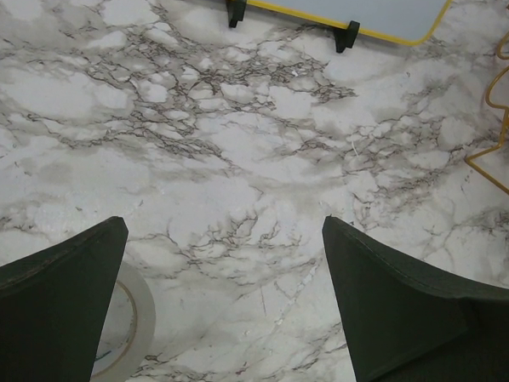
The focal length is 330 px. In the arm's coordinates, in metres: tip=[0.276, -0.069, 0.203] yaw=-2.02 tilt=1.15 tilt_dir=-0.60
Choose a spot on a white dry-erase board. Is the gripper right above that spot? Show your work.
White dry-erase board: pixel (398, 8)
Where the gripper would land: (169, 248)
Error right in the image ≈ 0.259 m
Error up in the image ≈ 0.299 m
Image right, in the arm's axes = (cos(yaw), sin(yaw)) = (cos(-2.02), sin(-2.02)) = (-0.434, -0.901)
Image up, in the arm's axes = (-sin(yaw), cos(yaw)) = (0.901, -0.434)
Move = error right * image right + error up * image up = 0.259 * (-0.434, -0.901) + 0.299 * (0.901, -0.434) = (0.157, -0.363) m
Target = tip + move = (0.276, -0.069) + (0.157, -0.363) = (0.433, -0.432) m
Distance to move = sqrt(0.157^2 + (-0.363)^2) = 0.395 m
Lined up (within 0.02 m)? 0.395 >= 0.02, so no
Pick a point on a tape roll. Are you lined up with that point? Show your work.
Tape roll: pixel (122, 361)
Where the gripper would land: (169, 248)
Error right in the image ≈ -0.037 m
Error up in the image ≈ -0.088 m
Image right, in the arm's axes = (cos(yaw), sin(yaw)) = (cos(-2.02), sin(-2.02)) = (-0.434, -0.901)
Image up, in the arm's axes = (-sin(yaw), cos(yaw)) = (0.901, -0.434)
Move = error right * image right + error up * image up = -0.037 * (-0.434, -0.901) + (-0.088) * (0.901, -0.434) = (-0.063, 0.072) m
Target = tip + move = (0.276, -0.069) + (-0.063, 0.072) = (0.213, 0.003) m
Distance to move = sqrt((-0.063)^2 + 0.072^2) = 0.096 m
Lined up (within 0.02 m)? 0.096 >= 0.02, so no
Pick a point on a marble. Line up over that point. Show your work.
Marble: pixel (116, 100)
Where the gripper would land: (169, 248)
Error right in the image ≈ -0.062 m
Error up in the image ≈ 0.145 m
Image right, in the arm's axes = (cos(yaw), sin(yaw)) = (cos(-2.02), sin(-2.02)) = (-0.434, -0.901)
Image up, in the arm's axes = (-sin(yaw), cos(yaw)) = (0.901, -0.434)
Move = error right * image right + error up * image up = -0.062 * (-0.434, -0.901) + 0.145 * (0.901, -0.434) = (0.158, -0.007) m
Target = tip + move = (0.276, -0.069) + (0.158, -0.007) = (0.434, -0.076) m
Distance to move = sqrt(0.158^2 + (-0.007)^2) = 0.158 m
Lined up to begin with (within 0.02 m)? 0.158 >= 0.02, so no
